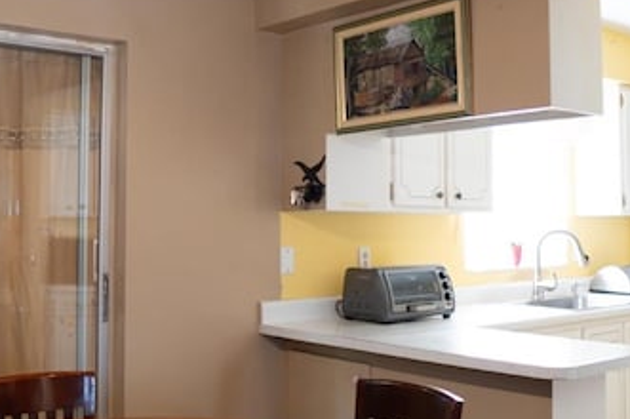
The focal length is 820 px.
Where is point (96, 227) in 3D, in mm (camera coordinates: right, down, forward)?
(-848, 68, 3214)

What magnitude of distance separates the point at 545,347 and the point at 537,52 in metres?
0.95

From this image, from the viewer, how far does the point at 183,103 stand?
3288 millimetres

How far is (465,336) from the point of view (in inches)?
119

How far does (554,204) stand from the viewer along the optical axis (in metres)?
4.85

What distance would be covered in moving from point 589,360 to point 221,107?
1.77 meters

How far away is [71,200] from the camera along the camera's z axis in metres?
3.19

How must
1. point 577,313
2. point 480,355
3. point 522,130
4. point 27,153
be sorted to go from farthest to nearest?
point 522,130, point 577,313, point 27,153, point 480,355

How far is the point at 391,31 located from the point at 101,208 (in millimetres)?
1305

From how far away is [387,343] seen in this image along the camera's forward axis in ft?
9.44

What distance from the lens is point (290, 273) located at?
359 centimetres

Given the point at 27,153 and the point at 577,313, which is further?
the point at 577,313

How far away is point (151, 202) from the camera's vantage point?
10.5 ft

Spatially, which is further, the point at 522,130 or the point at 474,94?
the point at 522,130

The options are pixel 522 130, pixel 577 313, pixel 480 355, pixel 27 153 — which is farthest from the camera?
pixel 522 130

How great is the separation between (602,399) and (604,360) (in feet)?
0.66

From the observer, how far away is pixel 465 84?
2.77 m

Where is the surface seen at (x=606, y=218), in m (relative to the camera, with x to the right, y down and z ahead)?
(1.86, 0.05, 5.20)

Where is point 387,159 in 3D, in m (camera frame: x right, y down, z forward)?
(0.32, -0.22, 3.59)

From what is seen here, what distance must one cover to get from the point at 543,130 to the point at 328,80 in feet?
6.19

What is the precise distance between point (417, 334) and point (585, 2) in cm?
133

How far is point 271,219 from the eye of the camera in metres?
3.54

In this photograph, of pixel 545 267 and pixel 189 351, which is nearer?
pixel 189 351
